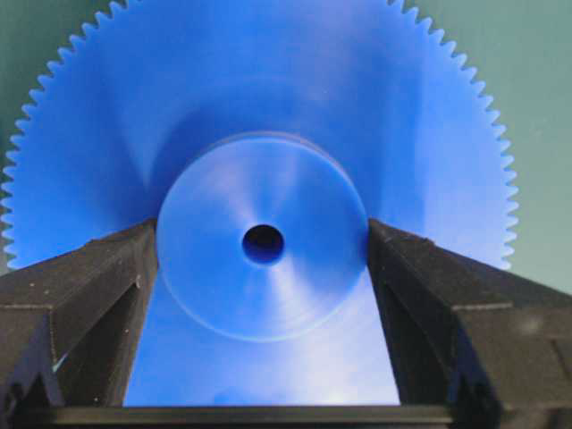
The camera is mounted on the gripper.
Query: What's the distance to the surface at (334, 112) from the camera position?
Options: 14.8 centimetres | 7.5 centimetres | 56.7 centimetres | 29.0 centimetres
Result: 14.8 centimetres
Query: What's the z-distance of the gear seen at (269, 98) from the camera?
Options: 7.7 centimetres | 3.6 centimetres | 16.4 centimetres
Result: 16.4 centimetres
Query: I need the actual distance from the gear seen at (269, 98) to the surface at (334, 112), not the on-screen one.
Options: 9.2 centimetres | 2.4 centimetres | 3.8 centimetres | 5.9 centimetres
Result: 2.4 centimetres
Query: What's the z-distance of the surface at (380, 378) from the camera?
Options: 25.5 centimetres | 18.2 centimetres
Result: 18.2 centimetres
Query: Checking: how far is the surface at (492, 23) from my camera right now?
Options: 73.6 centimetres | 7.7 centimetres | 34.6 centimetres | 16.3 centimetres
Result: 16.3 centimetres
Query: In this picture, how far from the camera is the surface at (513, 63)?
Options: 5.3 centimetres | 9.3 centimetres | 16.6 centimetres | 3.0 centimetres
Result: 16.6 centimetres
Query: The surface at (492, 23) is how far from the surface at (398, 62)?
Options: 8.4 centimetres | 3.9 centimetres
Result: 3.9 centimetres
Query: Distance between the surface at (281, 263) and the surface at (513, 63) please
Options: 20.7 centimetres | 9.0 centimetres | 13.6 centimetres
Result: 9.0 centimetres
